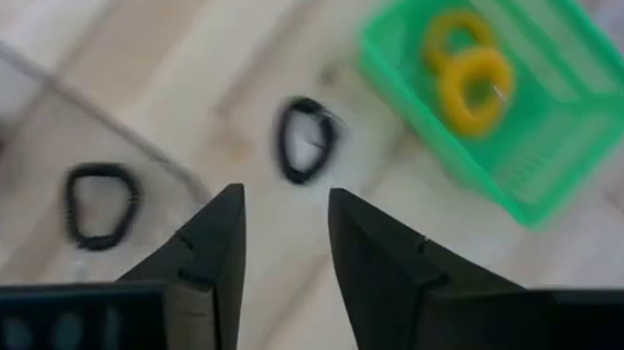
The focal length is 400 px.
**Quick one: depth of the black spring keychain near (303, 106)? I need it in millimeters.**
275

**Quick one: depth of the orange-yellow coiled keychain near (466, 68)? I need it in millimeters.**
264

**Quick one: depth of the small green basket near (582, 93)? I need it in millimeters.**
269

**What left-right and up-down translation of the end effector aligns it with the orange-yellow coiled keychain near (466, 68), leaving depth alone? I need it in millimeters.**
right 128, up 6

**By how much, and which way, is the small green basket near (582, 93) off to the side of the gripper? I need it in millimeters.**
right 210

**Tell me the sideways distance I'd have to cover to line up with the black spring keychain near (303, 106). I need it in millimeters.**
right 22

